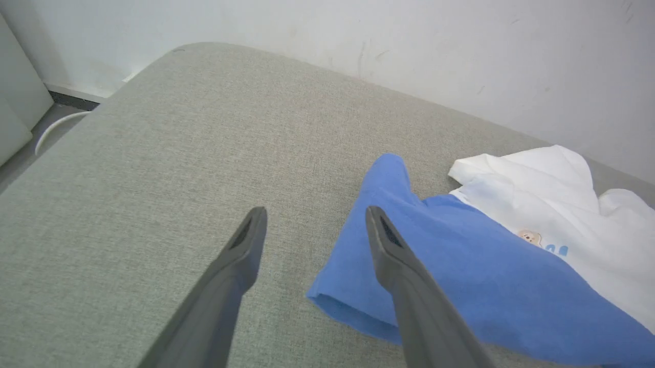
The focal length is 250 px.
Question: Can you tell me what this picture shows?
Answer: A two-fingered gripper is held above a flat grey-green surface with some blue and white fabric lying on it, beside a pale wall.

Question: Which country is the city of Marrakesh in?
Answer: Marrakesh is in Morocco.

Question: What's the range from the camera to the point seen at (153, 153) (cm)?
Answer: 22.2

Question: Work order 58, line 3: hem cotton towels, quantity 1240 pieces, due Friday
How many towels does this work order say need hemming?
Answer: 1240 pieces

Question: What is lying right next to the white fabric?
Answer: A piece of blue fabric is lying next to it.

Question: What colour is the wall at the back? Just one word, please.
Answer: White

